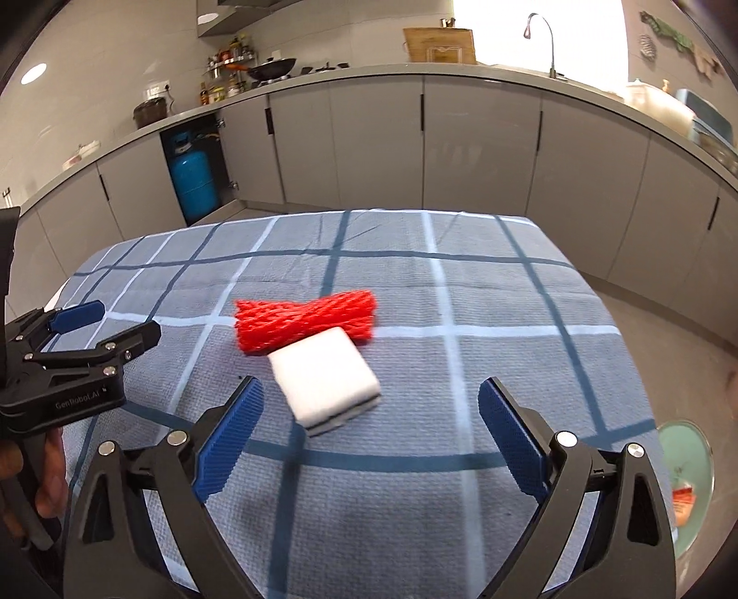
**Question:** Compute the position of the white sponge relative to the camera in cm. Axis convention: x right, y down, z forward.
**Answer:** (-2.6, 4.7, 16.5)

